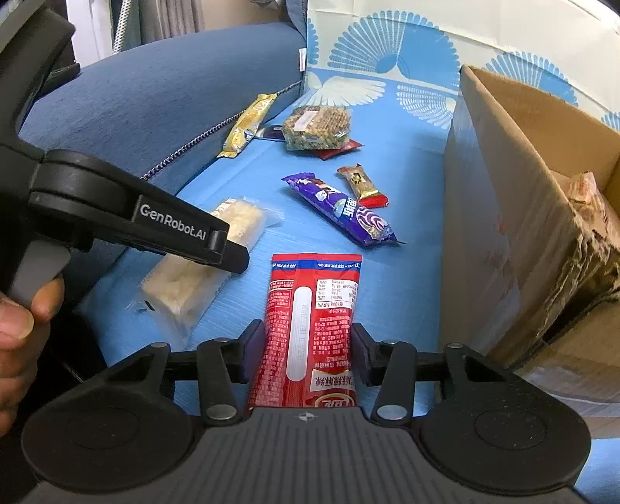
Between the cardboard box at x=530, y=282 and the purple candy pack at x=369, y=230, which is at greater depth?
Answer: purple candy pack
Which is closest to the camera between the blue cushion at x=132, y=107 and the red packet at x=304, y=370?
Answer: red packet
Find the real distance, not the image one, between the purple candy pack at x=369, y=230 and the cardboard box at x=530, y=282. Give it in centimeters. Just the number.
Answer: 15.3
